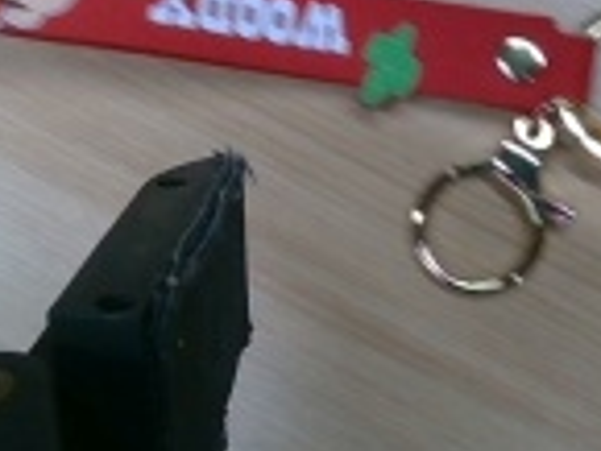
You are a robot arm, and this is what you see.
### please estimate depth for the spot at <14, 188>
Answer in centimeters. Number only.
16.4

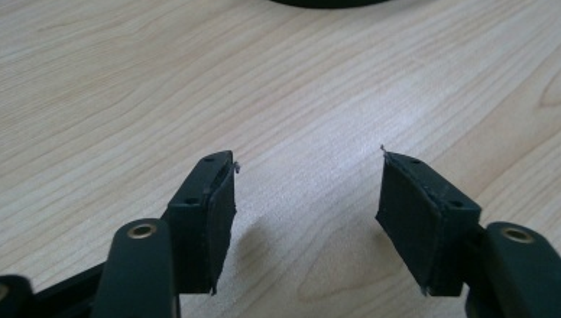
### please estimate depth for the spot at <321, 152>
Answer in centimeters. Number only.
13.3

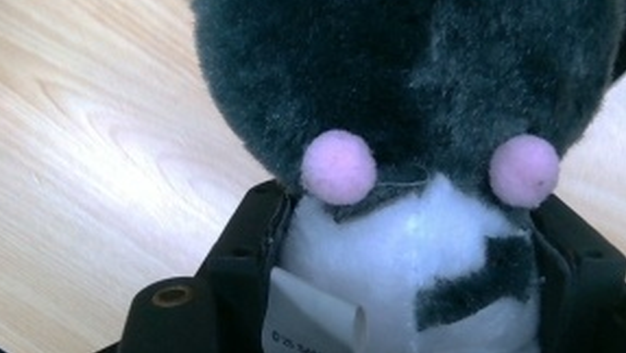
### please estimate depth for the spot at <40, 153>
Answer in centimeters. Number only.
27.2

